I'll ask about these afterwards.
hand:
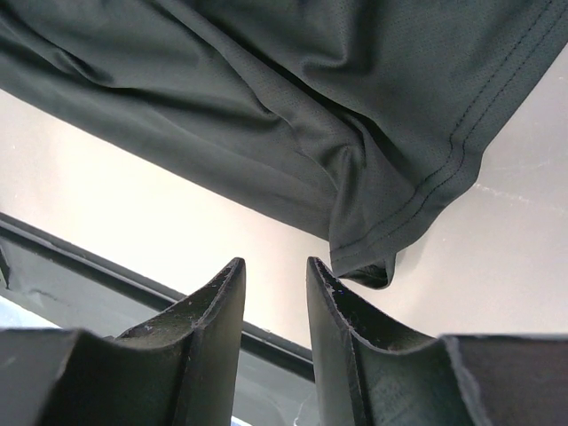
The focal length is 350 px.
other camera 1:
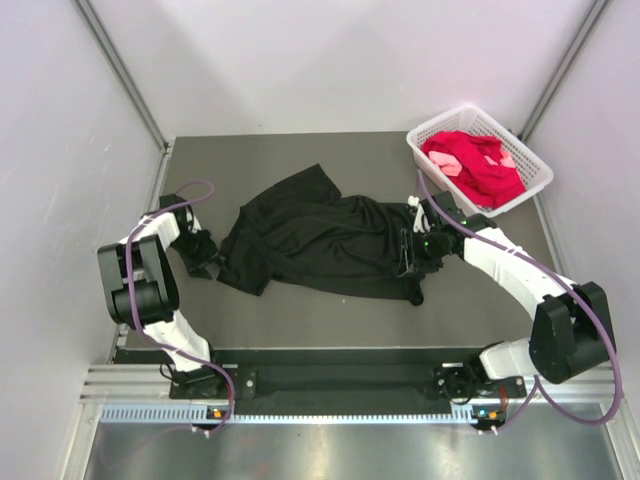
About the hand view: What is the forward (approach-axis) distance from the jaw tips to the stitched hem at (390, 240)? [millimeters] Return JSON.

{"answer_mm": 24}

